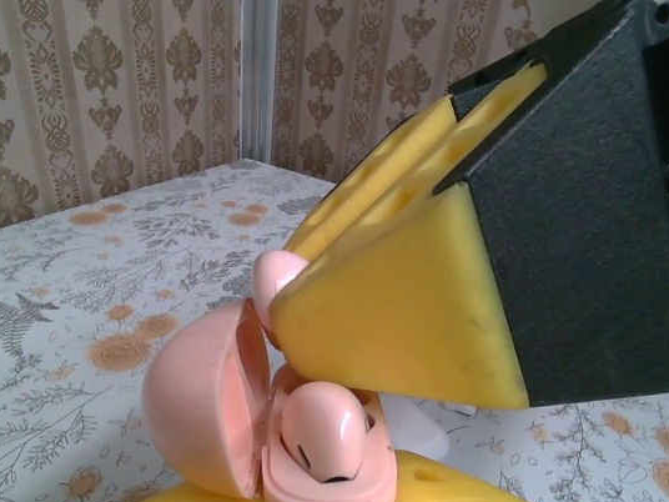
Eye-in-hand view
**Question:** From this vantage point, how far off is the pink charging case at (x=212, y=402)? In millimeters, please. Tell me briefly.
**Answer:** 65 millimeters, roughly.

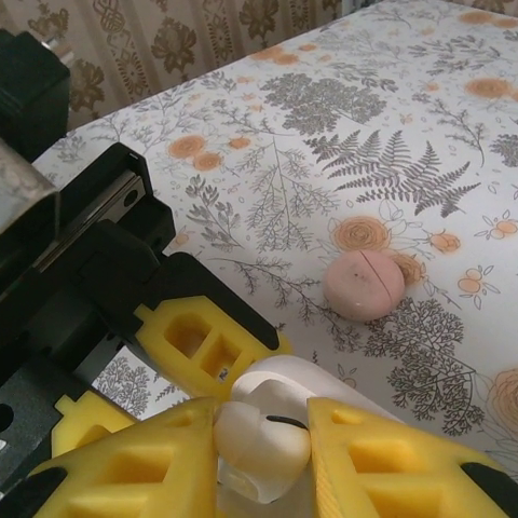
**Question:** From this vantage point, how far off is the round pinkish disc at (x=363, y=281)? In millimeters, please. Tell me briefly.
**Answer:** 254 millimeters, roughly.

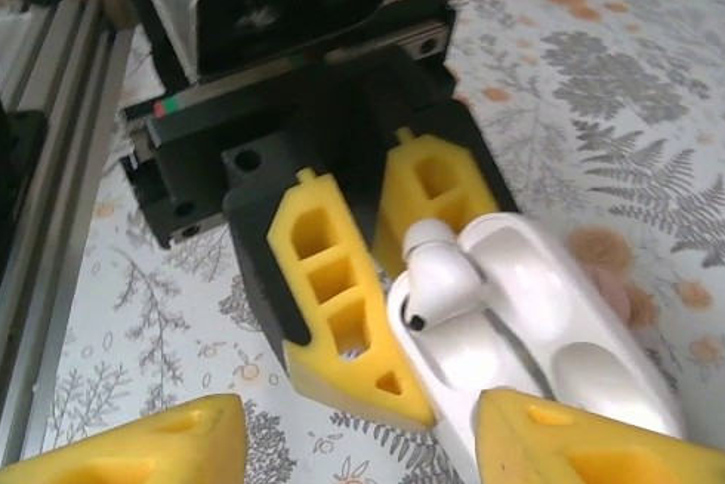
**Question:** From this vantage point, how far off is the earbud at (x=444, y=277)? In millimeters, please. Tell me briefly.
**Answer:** 117 millimeters, roughly.

